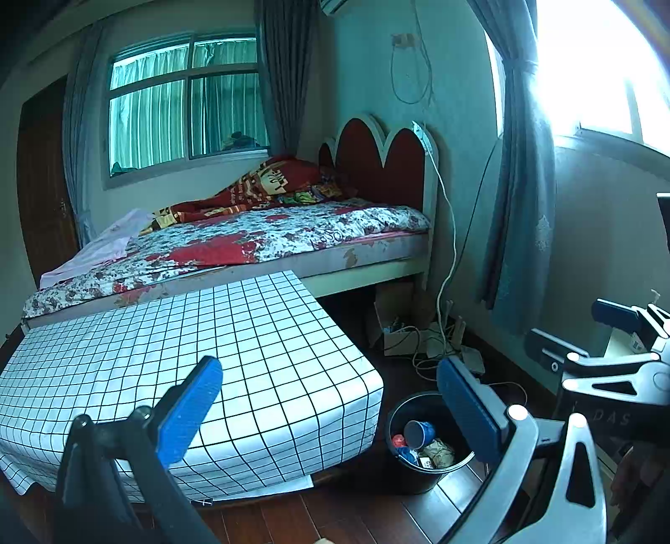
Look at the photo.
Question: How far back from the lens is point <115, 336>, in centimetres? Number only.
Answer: 50.4

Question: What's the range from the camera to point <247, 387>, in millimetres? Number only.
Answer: 392

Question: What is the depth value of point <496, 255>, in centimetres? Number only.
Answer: 71.1

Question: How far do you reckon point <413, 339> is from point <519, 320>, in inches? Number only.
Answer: 18.4

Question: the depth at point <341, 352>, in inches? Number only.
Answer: 18.2

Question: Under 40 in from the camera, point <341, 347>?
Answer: Yes.

